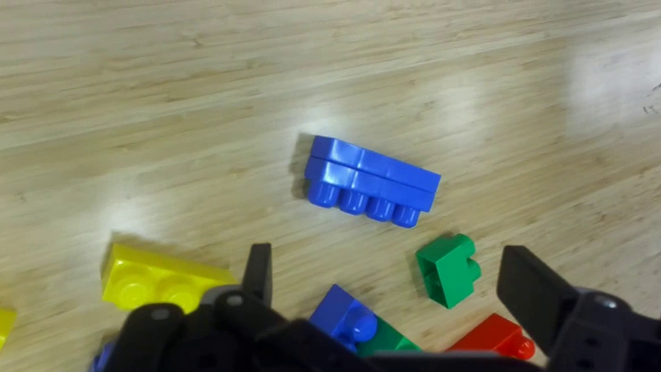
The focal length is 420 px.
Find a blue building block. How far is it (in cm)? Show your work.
Pixel: (341, 317)
Edges: (321, 301), (370, 338)
Size in pixels = √((370 - 321)² + (338 - 301)²) = 61 px
Actual size ≈ 5.9 cm
Depth = focal length · actual size / size in pixels = 420 · 5.9 / 61 = 40.6 cm
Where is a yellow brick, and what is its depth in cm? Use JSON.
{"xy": [147, 277], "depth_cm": 29.4}
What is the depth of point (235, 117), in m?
0.337
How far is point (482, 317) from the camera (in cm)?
54.2
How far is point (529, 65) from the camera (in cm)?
47.5
